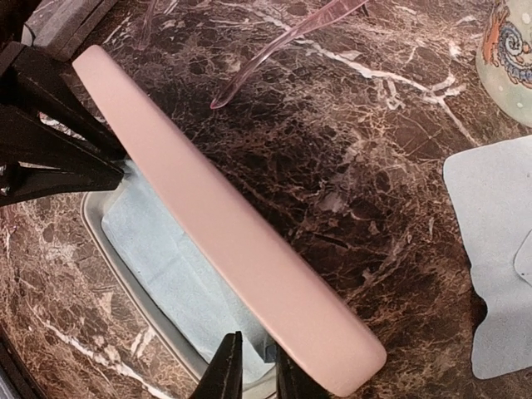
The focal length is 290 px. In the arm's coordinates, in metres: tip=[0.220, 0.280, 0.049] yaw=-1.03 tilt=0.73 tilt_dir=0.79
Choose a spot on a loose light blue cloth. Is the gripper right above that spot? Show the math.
Loose light blue cloth: pixel (491, 250)
Going straight down, the gripper lands at: (277, 325)
Offset right in the image ≈ 0.115 m
Offset up in the image ≈ 0.029 m
Image right, in the arm's axes = (cos(yaw), sin(yaw)) = (cos(-1.03), sin(-1.03)) = (0.515, -0.857)
Image up, in the arm's axes = (-sin(yaw), cos(yaw)) = (0.857, 0.515)
Move = offset right * image right + offset up * image up = 0.115 * (0.515, -0.857) + 0.029 * (0.857, 0.515) = (0.084, -0.084) m
Goal = tip + move = (0.220, 0.280) + (0.084, -0.084) = (0.304, 0.196) m
Length of the move = sqrt(0.084^2 + (-0.084)^2) = 0.119 m
Lined up (within 0.02 m)? 0.119 >= 0.02, so no
